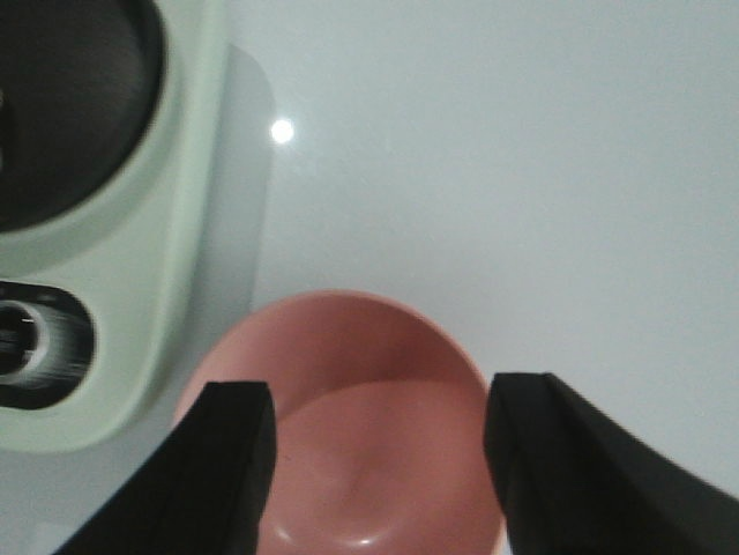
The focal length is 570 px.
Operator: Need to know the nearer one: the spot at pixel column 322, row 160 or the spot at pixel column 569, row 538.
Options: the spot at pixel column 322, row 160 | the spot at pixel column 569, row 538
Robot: the spot at pixel column 569, row 538
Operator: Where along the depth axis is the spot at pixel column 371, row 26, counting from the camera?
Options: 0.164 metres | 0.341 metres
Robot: 0.341 metres
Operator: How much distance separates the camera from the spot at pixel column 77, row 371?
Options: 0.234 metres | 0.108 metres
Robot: 0.234 metres
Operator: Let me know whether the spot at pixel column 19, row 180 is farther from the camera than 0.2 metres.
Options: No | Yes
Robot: Yes
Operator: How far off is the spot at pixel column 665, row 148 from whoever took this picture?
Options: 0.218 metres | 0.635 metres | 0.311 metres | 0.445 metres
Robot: 0.311 metres
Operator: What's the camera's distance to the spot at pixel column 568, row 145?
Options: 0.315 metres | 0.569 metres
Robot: 0.315 metres
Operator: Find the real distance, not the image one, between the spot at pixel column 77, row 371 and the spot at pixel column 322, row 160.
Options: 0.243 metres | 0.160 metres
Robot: 0.160 metres
